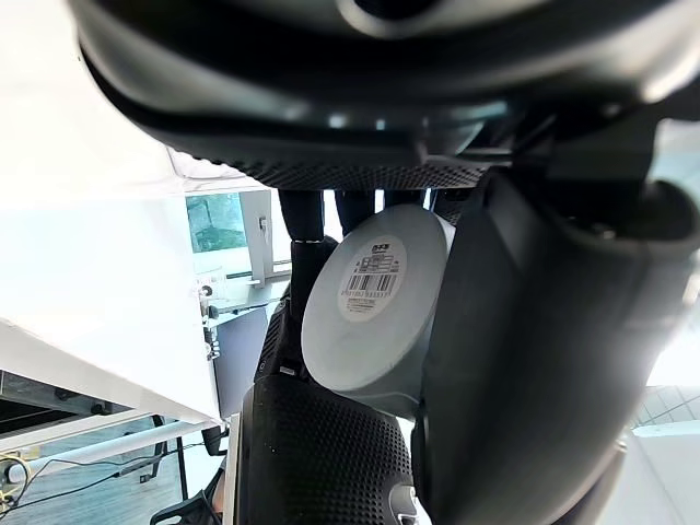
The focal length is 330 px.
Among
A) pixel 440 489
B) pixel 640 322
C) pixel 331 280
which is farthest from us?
pixel 331 280

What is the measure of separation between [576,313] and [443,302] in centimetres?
2.3

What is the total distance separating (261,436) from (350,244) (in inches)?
3.32

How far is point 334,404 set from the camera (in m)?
0.148

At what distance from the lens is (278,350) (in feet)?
0.484

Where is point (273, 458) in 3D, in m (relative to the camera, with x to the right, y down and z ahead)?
(-0.035, 0.067, 0.122)

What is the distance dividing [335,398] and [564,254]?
130mm

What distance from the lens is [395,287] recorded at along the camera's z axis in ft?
0.292

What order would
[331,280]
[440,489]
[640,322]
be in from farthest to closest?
1. [331,280]
2. [440,489]
3. [640,322]

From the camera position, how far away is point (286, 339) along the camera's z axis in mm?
149

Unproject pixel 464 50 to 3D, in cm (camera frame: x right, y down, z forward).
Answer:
(1.1, -2.7, 3.9)

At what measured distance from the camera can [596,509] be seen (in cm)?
7.1

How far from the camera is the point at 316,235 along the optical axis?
5.30 inches

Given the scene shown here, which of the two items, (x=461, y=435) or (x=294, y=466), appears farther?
(x=294, y=466)

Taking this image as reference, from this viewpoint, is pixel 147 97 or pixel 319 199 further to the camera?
pixel 319 199

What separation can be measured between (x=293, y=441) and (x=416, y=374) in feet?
0.256

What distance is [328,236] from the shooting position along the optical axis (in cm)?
14.2

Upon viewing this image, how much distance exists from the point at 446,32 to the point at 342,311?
0.241ft

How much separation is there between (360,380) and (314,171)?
0.163 feet

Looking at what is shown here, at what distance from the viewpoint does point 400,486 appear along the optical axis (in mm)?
136

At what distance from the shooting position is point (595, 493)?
6.7 centimetres

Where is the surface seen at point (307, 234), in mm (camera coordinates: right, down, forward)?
(-24, -18, 133)
